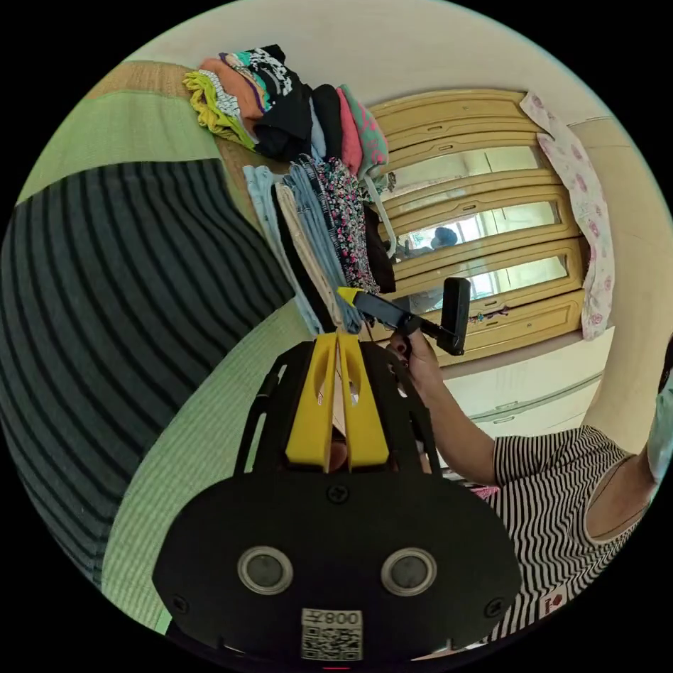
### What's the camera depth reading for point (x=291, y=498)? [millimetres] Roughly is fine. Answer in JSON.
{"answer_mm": 44}

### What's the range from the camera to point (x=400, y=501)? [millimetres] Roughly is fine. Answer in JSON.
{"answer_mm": 42}

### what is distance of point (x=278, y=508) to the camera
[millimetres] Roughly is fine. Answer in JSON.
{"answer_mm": 41}

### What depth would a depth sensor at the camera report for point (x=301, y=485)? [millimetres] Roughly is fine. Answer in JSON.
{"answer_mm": 48}

